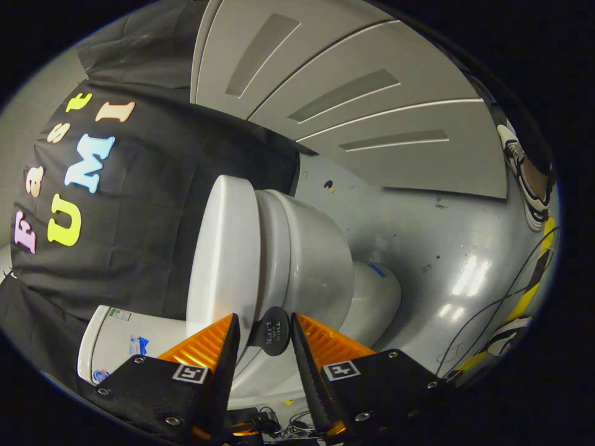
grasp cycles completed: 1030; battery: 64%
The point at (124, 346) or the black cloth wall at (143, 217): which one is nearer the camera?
The point at (124, 346).
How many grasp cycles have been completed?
1030 grasp cycles have been completed.
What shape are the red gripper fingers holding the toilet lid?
The gripper fingers are orange, not red.
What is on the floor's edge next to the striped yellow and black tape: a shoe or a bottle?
Shoe
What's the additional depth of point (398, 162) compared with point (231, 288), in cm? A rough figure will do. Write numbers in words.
Sixteen centimetres.
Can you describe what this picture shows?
A fisheye view shows a gripper with orange fingers in front of a white toilet, with grey panels beside it and colourful letters on a black cloth behind.
